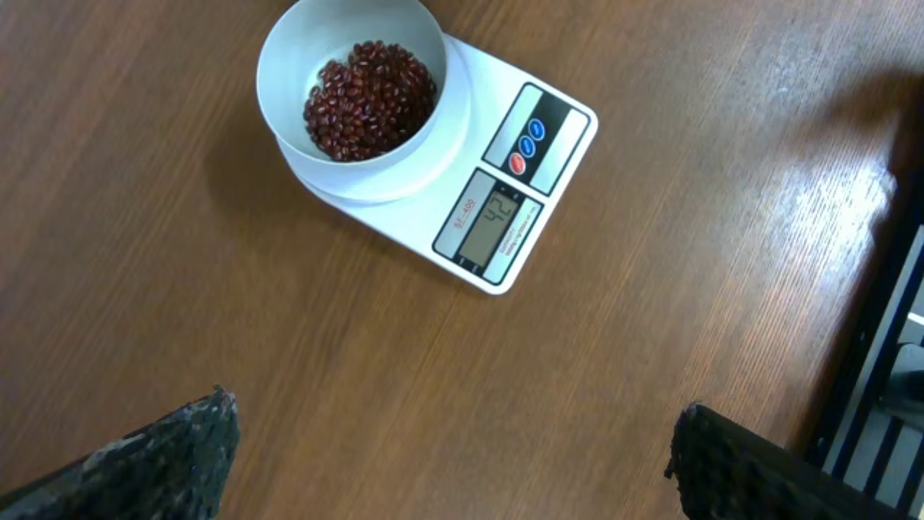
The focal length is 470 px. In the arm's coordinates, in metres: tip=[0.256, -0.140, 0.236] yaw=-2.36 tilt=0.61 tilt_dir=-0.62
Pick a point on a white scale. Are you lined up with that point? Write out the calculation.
White scale: pixel (498, 156)
Spot straight below the gripper: (498, 359)
Gap right in the image ≈ -0.001 m
Gap up in the image ≈ 0.144 m
Image right, in the arm's axes = (cos(yaw), sin(yaw)) = (cos(-2.36), sin(-2.36)) = (-0.710, -0.704)
Image up, in the arm's axes = (-sin(yaw), cos(yaw)) = (0.704, -0.710)
Move = gap right × image right + gap up × image up = -0.001 × (-0.710, -0.704) + 0.144 × (0.704, -0.710) = (0.102, -0.102) m
Goal = tip + move = (0.256, -0.140) + (0.102, -0.102) = (0.358, -0.242) m
Length of the move = √(0.102² + (-0.102)²) = 0.144 m
Lined up (within 0.02 m)? 0.144 ≥ 0.02, so no
